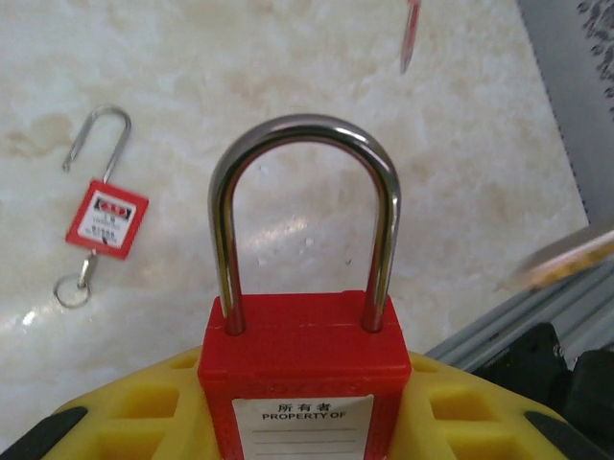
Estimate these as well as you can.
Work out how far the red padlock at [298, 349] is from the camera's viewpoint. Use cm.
6.9 cm
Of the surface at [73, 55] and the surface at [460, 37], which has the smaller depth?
The surface at [73, 55]
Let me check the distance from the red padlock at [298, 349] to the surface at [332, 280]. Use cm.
27.1 cm
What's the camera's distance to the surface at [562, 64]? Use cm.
53.5 cm
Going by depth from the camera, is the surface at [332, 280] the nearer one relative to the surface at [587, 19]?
Yes
